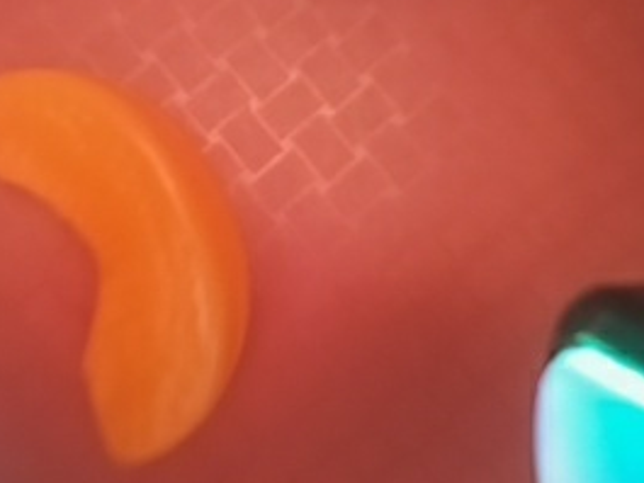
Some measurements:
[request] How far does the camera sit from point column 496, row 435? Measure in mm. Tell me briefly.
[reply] About 135 millimeters from the camera.
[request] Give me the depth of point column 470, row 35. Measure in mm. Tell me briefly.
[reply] Looks like 132 millimeters.
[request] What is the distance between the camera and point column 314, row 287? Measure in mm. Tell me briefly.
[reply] Somewhere near 130 millimeters.
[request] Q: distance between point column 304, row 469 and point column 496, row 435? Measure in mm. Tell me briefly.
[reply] They're about 31 millimeters apart.
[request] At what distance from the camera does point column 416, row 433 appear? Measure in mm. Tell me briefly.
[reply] About 133 millimeters.
